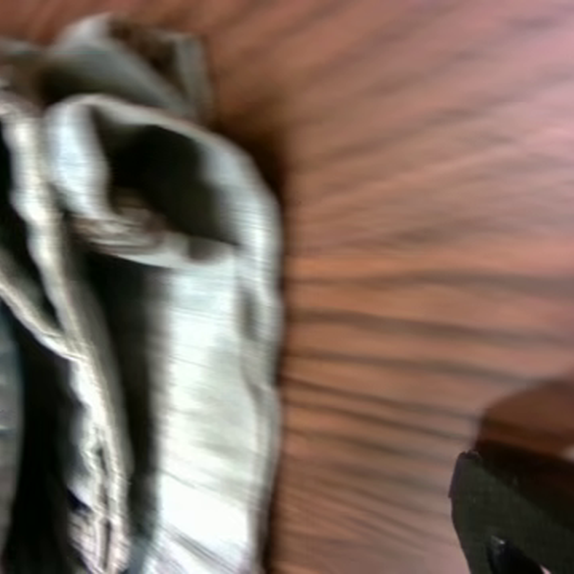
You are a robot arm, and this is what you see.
Prompt: What side-to-side motion aligns the claw with the little blurred at 27,287?
Response: Left by 0.045 m

Prompt: Along the line the hand is pointing, how far ahead of the fingertips does the little blurred at 27,287 lie?
Response: ~0.039 m

Prompt: Should the arm shift up or down, in the image from its camera, to be aimed at the little blurred at 27,287?
Response: Up

